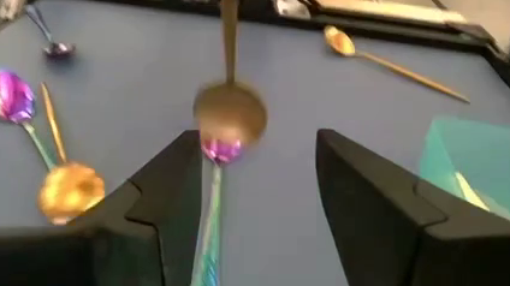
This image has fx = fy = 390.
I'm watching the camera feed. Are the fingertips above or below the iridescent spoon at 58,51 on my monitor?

Below.

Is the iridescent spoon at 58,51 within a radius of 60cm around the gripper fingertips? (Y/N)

Y.

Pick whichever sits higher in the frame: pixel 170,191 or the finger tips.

The finger tips.

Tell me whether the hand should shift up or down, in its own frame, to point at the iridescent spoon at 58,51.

Down.

